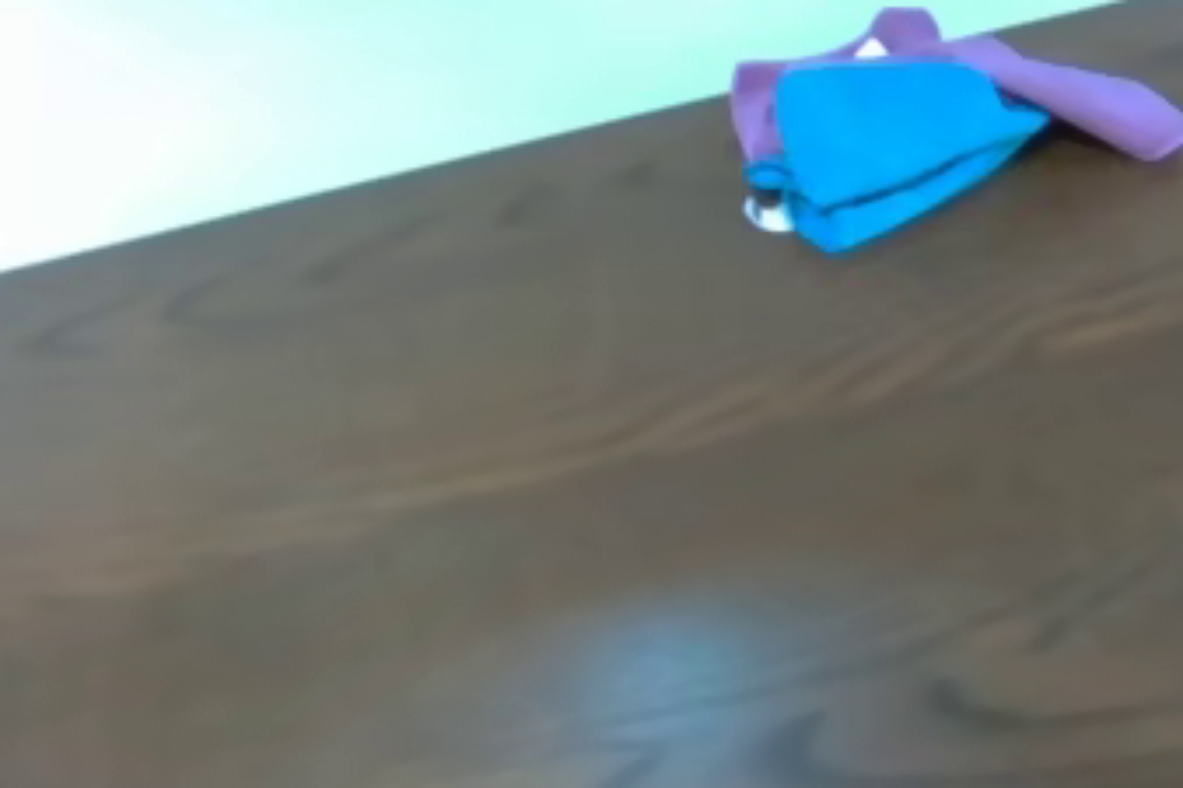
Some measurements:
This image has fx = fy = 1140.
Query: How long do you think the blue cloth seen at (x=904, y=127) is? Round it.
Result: Somewhere around 6 inches.
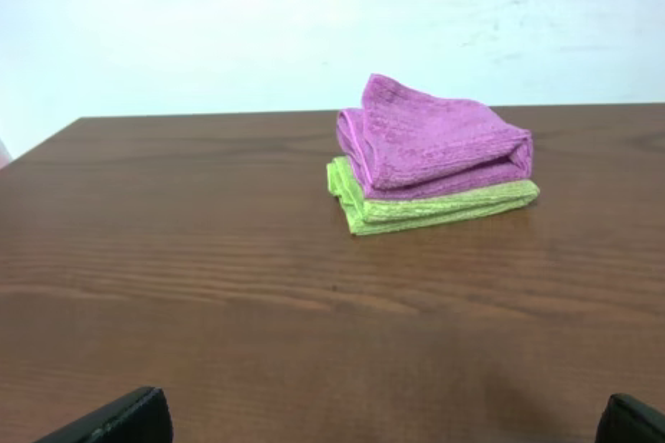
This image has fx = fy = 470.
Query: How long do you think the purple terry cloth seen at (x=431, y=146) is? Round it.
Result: Somewhere around 6 inches.
